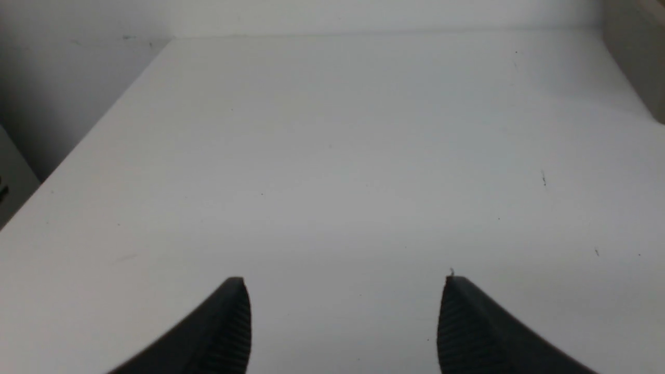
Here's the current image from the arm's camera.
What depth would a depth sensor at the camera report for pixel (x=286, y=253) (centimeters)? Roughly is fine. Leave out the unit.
30
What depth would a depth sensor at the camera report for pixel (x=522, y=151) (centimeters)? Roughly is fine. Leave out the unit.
36
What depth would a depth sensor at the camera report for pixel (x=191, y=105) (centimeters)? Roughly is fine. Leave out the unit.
44
